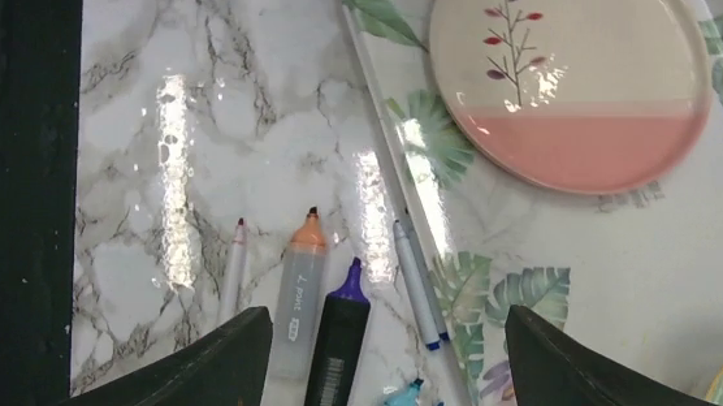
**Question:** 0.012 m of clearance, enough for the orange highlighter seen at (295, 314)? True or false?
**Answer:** false

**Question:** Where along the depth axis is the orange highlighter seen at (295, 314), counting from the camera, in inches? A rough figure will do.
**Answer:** The orange highlighter seen at (295, 314) sits about 12 in away.

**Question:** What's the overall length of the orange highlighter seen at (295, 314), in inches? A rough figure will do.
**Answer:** around 4 in

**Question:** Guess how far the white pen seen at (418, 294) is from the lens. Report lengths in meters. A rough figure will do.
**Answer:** About 0.32 m from the camera.

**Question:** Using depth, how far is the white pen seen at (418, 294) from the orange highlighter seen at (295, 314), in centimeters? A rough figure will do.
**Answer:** I'd say 8 cm.

